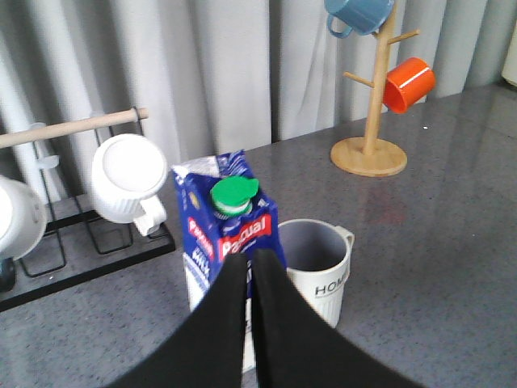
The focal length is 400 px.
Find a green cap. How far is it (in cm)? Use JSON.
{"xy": [232, 193], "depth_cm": 29.0}
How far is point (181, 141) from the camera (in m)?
0.680
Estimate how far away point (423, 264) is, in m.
0.487
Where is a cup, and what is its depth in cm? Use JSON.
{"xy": [130, 165], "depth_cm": 41.1}
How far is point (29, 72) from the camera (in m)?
0.534
